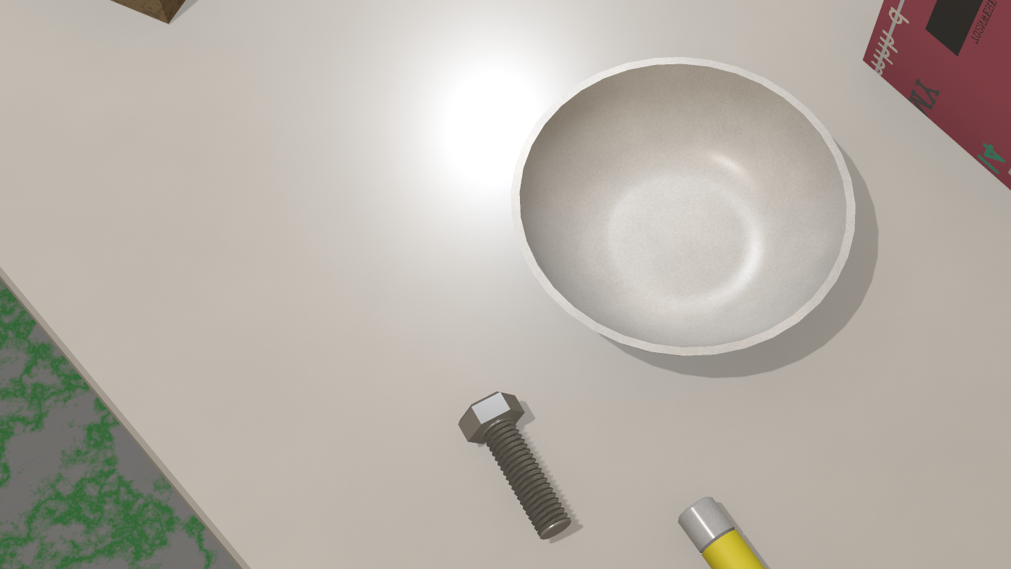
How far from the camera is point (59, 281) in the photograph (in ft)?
1.686

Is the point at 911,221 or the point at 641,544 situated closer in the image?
the point at 641,544

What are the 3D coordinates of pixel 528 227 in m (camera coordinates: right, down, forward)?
(0.008, -0.019, 0.491)

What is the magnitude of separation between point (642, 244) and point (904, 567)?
0.142 meters

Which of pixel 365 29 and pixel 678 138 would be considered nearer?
pixel 678 138

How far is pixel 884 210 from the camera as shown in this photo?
522 mm

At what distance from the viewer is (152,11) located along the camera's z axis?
560 mm

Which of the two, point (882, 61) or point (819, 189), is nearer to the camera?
point (819, 189)

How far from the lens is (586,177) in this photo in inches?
20.47

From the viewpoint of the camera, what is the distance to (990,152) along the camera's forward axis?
1.706 feet

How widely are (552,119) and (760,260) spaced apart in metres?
0.089

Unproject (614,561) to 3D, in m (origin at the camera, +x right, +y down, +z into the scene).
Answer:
(0.036, 0.090, 0.465)

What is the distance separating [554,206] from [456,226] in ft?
0.123

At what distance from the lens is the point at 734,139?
52.3 centimetres

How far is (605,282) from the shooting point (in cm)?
50.5

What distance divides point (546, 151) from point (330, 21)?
0.115 metres

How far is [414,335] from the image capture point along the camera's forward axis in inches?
19.78
